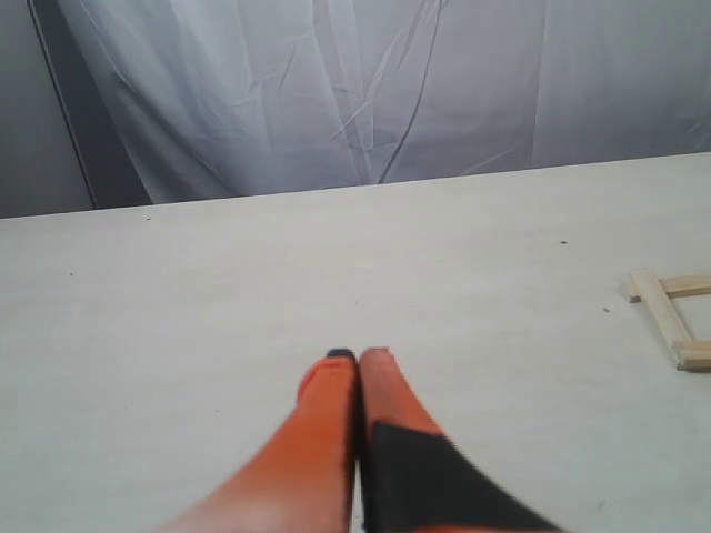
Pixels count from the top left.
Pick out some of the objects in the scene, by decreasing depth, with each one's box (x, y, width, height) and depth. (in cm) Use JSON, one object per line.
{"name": "gray plastic sheet", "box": [60, 0, 651, 202], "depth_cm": 82.1}
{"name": "wooden frame", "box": [628, 269, 83, 101], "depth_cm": 44.8}

